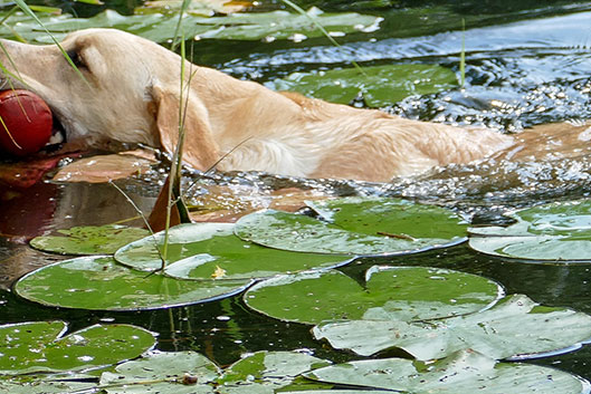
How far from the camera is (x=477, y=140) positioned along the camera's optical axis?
30.4 feet

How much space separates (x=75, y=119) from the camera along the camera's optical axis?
944 cm

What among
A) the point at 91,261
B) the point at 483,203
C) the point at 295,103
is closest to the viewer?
the point at 91,261

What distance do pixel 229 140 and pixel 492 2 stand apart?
396 cm

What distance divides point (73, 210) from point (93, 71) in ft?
3.98

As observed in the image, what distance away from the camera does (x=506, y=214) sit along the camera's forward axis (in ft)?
24.7

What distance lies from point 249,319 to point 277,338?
0.25 meters

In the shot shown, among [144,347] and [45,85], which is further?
[45,85]

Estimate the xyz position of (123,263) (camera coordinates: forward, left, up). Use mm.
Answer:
(6482, 432, -168)

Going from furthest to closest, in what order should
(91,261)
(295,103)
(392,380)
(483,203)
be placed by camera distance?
(295,103) > (483,203) > (91,261) > (392,380)

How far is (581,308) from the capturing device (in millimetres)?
5706

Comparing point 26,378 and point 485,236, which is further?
point 485,236

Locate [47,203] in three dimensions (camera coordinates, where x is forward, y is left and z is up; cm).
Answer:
(836, 80, -2)

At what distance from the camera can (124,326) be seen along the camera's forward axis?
563cm

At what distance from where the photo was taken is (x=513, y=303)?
5.66 meters

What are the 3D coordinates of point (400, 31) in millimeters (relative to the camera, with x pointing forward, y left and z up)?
(12094, -492, 775)

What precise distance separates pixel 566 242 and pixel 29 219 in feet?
6.80

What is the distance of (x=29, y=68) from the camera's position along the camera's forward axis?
30.3 feet

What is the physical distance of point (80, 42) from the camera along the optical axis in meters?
9.37

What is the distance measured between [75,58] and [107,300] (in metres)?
3.54

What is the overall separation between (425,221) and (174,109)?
6.94 ft

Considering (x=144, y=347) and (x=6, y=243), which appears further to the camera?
(x=6, y=243)

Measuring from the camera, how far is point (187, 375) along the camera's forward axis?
16.5ft
